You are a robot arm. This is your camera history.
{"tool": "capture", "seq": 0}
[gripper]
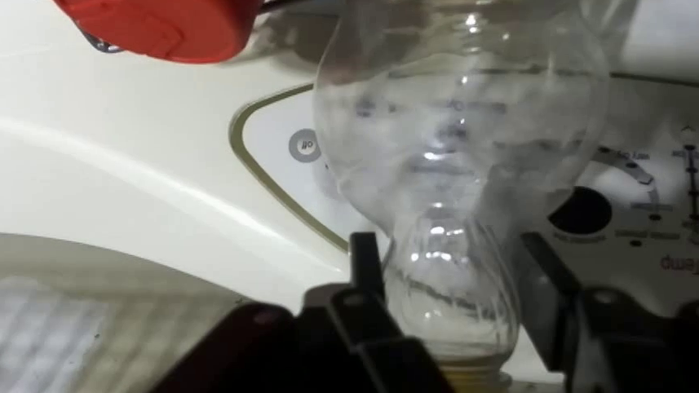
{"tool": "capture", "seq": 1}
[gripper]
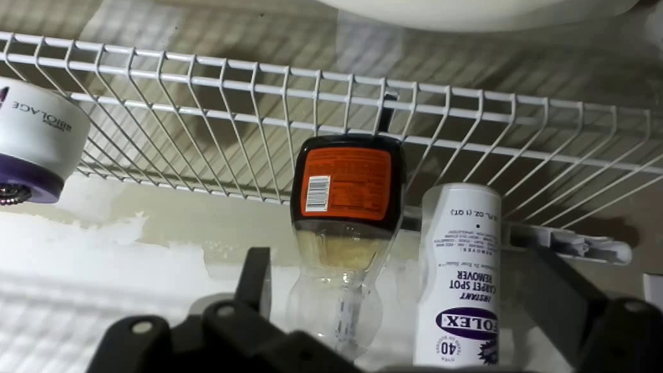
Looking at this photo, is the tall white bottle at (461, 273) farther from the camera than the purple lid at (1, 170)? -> yes
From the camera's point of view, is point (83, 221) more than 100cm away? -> no
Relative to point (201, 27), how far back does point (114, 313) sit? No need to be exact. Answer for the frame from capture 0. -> Estimated 42cm.
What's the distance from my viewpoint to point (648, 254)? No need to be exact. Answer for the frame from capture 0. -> The camera is 31cm from point (648, 254).
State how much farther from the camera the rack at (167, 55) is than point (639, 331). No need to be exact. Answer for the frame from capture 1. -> Just about 27cm.
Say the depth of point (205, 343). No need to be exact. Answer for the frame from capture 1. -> Point (205, 343) sits about 11cm away.
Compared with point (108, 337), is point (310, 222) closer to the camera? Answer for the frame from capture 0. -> yes
